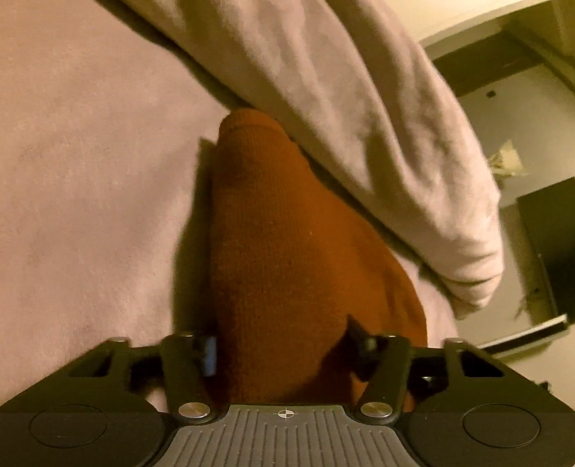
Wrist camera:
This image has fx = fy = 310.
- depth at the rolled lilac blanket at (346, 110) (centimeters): 27
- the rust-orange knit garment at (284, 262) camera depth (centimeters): 13
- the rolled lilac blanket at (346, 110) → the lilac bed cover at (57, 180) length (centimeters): 24
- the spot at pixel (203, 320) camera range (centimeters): 16
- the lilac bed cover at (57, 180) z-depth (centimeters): 12
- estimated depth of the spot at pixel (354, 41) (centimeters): 25
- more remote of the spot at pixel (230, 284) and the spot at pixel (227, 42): spot at pixel (227, 42)
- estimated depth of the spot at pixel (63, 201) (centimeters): 12
